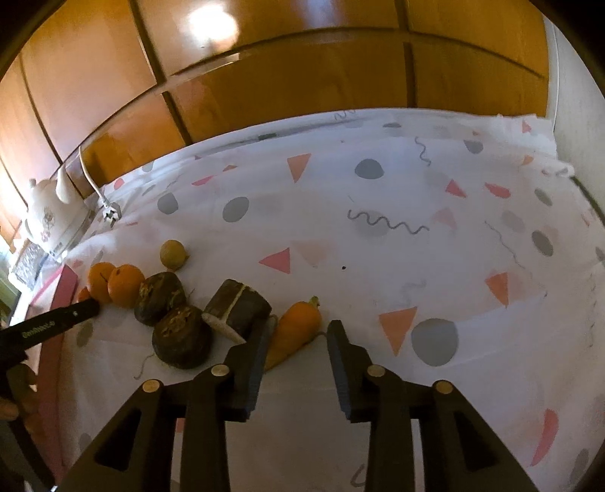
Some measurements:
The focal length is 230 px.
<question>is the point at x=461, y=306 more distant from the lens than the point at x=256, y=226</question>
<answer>no</answer>
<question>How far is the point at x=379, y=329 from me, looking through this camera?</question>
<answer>Around 0.122 m.</answer>
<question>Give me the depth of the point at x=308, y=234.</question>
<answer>Roughly 0.180 m.</answer>
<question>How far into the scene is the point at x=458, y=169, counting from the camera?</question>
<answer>The depth is 0.189 m.</answer>
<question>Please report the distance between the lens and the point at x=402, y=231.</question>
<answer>Estimated at 0.163 m.</answer>
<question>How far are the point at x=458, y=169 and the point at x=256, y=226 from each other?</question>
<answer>The distance is about 0.218 m.</answer>
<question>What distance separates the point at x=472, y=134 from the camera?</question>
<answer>I'd estimate 0.233 m.</answer>
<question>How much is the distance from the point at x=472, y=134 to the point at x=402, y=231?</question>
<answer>~0.257 m</answer>
